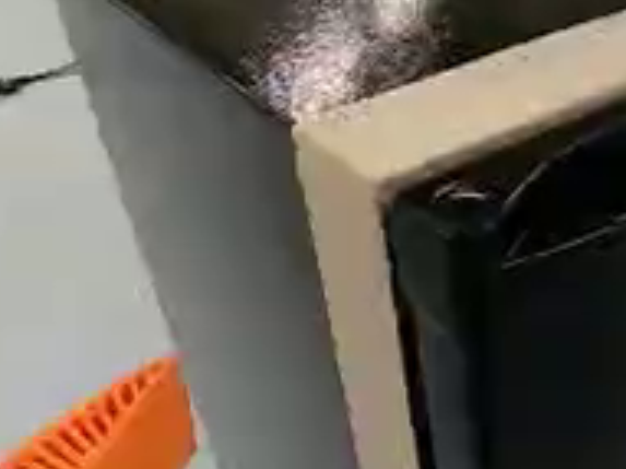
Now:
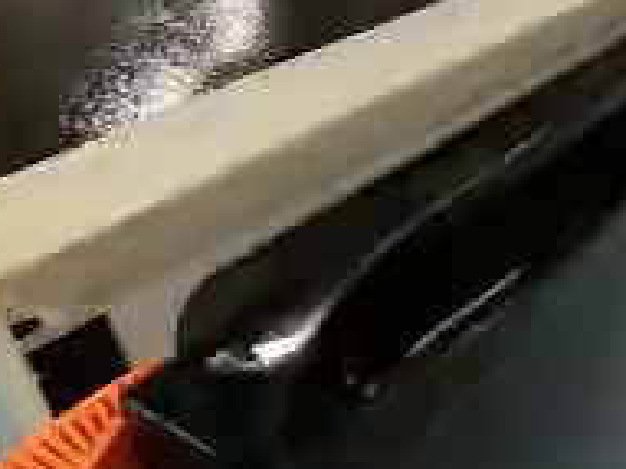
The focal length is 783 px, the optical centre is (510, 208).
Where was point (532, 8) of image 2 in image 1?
out of view
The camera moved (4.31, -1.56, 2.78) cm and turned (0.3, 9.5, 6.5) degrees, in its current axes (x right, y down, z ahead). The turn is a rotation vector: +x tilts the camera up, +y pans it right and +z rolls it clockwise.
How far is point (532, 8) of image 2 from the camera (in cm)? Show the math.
Match in image 1: out of view, so can't triangulate
Depth ≈ 31.1 cm
